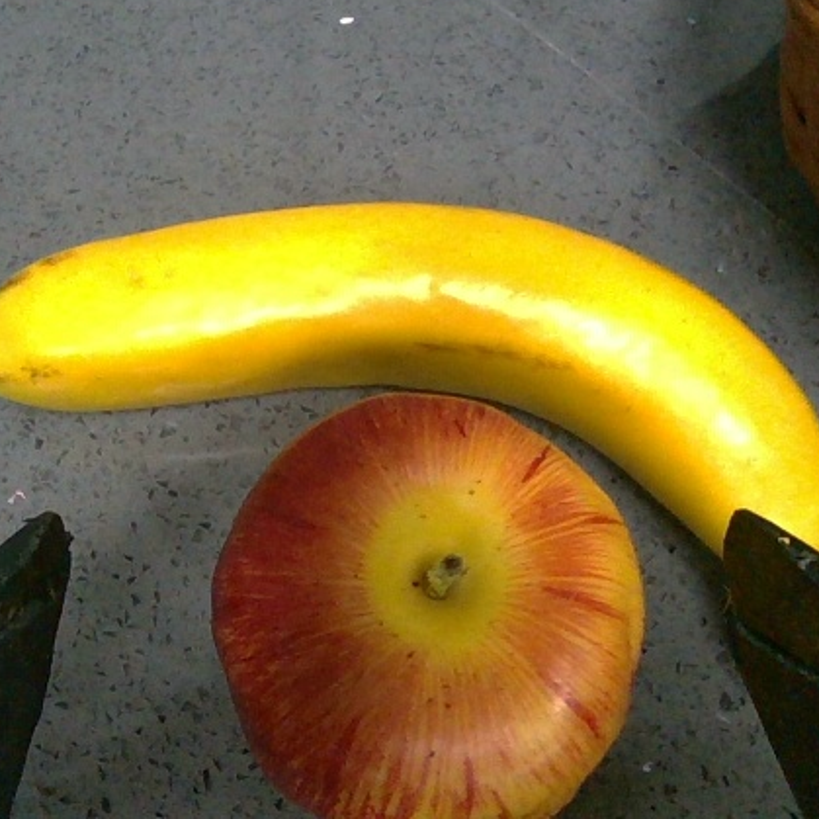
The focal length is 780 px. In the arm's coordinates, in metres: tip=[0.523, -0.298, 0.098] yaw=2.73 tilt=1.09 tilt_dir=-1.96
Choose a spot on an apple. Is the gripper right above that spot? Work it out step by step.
Apple: at (429, 603)
Where the gripper would land: (377, 547)
Offset right in the image ≈ 0.006 m
Offset up in the image ≈ -0.007 m
Image right, in the arm's axes = (cos(yaw), sin(yaw)) = (cos(2.73), sin(2.73)) = (-0.916, 0.400)
Image up, in the arm's axes = (-sin(yaw), cos(yaw)) = (-0.400, -0.916)
Move = offset right × image right + offset up × image up = 0.006 × (-0.916, 0.400) + (-0.007) × (-0.400, -0.916) = (-0.003, 0.009) m
Target = tip + move = (0.523, -0.298) + (-0.003, 0.009) = (0.520, -0.289) m
Length of the move = √((-0.003)² + 0.009²) = 0.009 m
Lined up (within 0.02 m)? 0.009 < 0.02, so yes
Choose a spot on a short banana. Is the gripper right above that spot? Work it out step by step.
Short banana: at (409, 321)
Where the gripper would land: (377, 547)
Offset right in the image ≈ 0.009 m
Offset up in the image ≈ 0.059 m
Image right, in the arm's axes = (cos(yaw), sin(yaw)) = (cos(2.73), sin(2.73)) = (-0.916, 0.400)
Image up, in the arm's axes = (-sin(yaw), cos(yaw)) = (-0.400, -0.916)
Move = offset right × image right + offset up × image up = 0.009 × (-0.916, 0.400) + 0.059 × (-0.400, -0.916) = (-0.032, -0.050) m
Target = tip + move = (0.523, -0.298) + (-0.032, -0.050) = (0.491, -0.348) m
Length of the move = √((-0.032)² + (-0.050)²) = 0.059 m
Lined up (within 0.02 m)? 0.059 ≥ 0.02, so no
